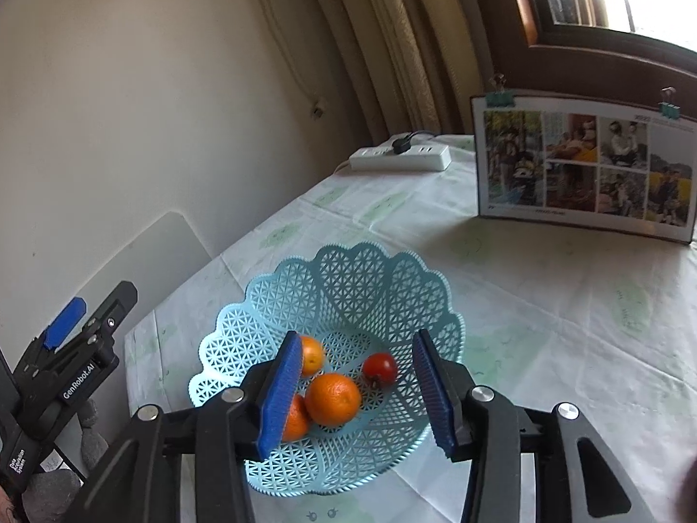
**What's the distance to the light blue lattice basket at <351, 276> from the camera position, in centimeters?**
Depth: 28.1 centimeters.

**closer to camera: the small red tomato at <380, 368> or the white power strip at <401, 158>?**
Going with the small red tomato.

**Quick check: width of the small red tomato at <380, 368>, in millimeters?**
Close to 27 millimeters.

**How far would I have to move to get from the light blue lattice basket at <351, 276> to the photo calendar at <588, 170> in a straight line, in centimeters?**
It comes to 28.1 centimeters.

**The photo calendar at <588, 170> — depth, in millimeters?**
It's 237 millimeters away.

